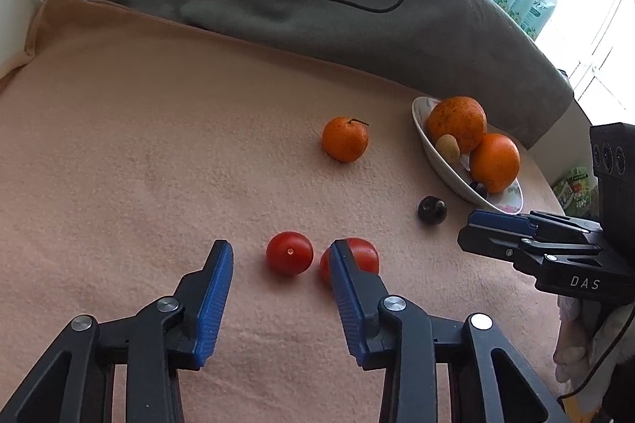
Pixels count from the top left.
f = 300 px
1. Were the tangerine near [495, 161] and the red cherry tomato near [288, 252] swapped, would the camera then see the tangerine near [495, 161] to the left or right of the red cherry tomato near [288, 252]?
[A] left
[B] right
A
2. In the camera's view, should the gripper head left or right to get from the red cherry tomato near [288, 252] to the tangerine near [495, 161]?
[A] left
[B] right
B
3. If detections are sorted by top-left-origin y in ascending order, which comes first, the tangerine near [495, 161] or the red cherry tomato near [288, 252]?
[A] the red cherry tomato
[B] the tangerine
B
